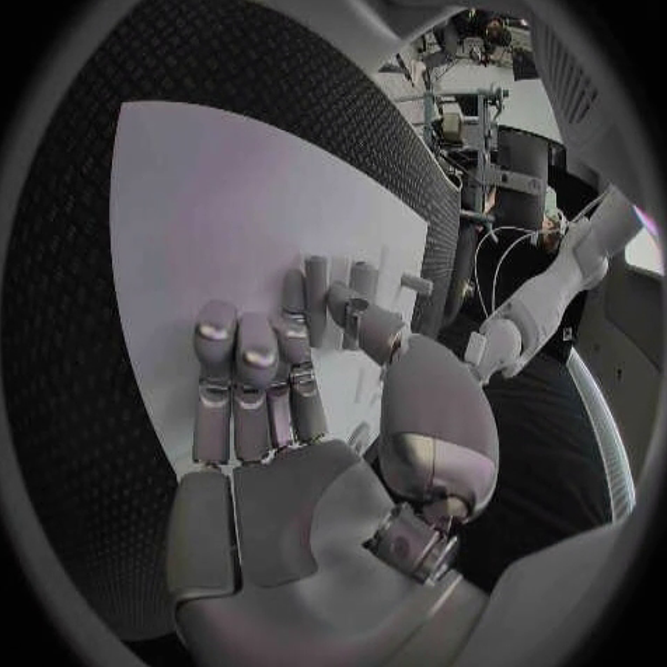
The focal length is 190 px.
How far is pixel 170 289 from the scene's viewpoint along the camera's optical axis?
73mm

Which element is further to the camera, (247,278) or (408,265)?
(408,265)

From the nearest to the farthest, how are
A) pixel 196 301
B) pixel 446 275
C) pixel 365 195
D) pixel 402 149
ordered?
pixel 196 301
pixel 365 195
pixel 402 149
pixel 446 275

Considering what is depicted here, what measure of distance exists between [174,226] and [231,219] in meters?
0.03

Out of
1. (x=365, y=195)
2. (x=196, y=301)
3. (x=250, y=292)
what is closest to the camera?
(x=196, y=301)

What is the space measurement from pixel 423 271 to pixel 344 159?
250 millimetres

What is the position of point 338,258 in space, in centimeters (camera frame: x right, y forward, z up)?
(0.4, 15.4, 5.1)

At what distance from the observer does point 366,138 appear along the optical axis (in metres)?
0.14

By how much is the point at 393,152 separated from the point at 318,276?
168mm

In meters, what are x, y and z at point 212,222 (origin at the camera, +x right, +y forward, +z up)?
(-0.063, 0.080, 0.047)

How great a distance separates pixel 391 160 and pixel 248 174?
0.17 m

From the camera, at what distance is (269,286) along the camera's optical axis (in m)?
0.12

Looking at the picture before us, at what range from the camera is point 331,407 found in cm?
21.5

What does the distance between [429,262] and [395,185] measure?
0.19 metres

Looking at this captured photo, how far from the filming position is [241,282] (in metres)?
0.10

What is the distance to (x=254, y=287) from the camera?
0.360 ft

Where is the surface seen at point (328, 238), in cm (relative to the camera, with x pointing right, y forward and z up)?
(-0.4, 14.1, 5.9)

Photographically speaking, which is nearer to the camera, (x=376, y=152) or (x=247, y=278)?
(x=247, y=278)

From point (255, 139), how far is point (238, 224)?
1.67 inches

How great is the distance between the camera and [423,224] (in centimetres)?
27.4

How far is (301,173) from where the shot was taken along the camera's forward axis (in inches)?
4.24

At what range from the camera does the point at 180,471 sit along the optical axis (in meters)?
0.10
